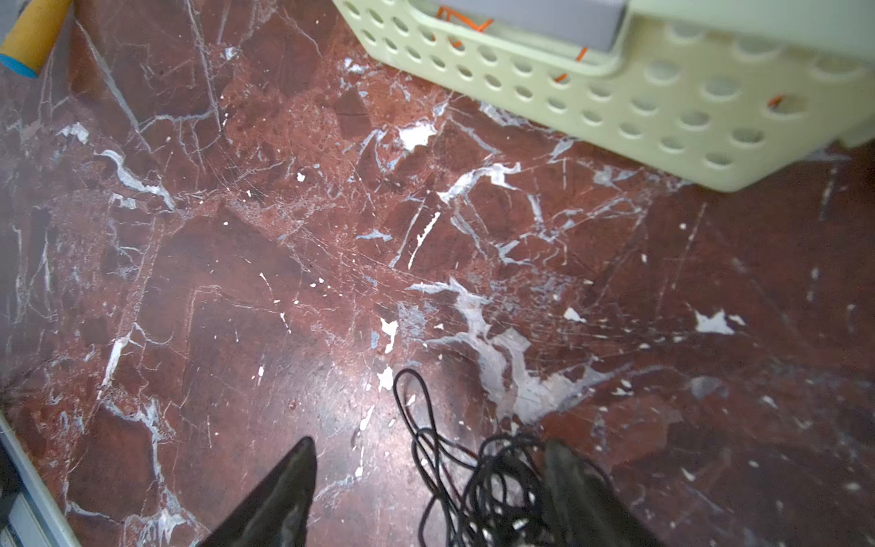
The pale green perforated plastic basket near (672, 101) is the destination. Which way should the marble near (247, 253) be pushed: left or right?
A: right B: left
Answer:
A
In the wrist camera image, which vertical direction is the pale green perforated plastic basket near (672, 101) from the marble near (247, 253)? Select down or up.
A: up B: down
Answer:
A
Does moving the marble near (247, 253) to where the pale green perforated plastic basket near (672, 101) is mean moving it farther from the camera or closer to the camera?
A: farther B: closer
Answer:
B
